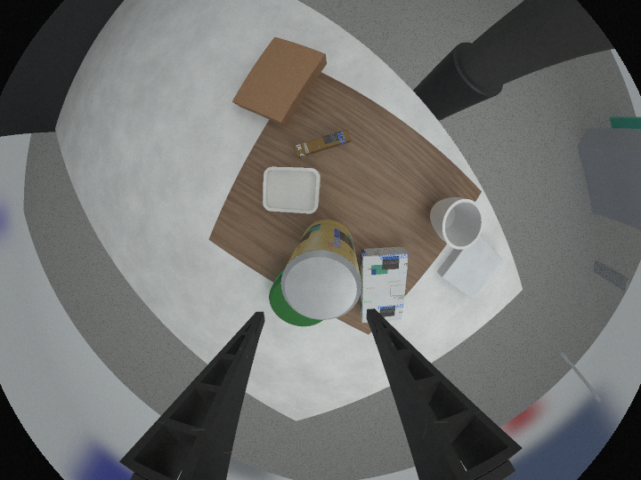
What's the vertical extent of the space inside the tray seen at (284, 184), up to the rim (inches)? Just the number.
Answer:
0.3
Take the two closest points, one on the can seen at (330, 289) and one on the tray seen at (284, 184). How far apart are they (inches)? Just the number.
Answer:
0.5
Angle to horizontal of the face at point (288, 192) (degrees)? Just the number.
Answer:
0
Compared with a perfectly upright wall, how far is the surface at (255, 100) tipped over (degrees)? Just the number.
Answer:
90
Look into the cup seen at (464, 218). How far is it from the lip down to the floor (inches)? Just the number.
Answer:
2.1
